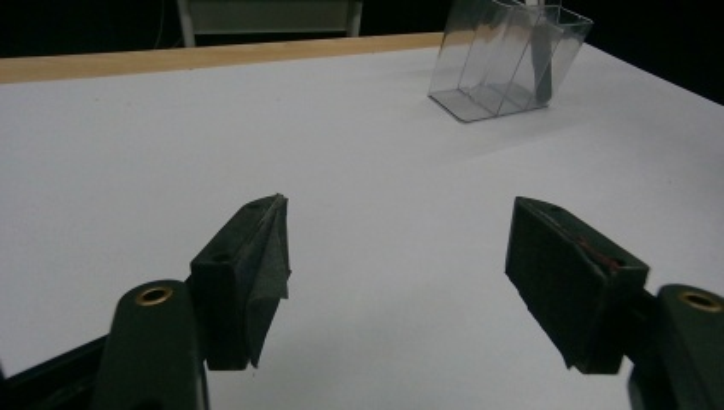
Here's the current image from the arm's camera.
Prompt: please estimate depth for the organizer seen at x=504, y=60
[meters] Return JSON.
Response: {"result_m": 0.309}

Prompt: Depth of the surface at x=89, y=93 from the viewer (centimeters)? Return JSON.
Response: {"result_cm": 29.1}

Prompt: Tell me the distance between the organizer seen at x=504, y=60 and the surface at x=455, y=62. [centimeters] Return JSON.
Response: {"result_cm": 4.3}

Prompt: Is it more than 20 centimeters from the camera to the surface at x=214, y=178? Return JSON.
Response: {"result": true}

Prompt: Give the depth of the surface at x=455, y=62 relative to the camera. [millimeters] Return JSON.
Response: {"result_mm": 331}

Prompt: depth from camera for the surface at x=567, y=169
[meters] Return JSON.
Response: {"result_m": 0.311}

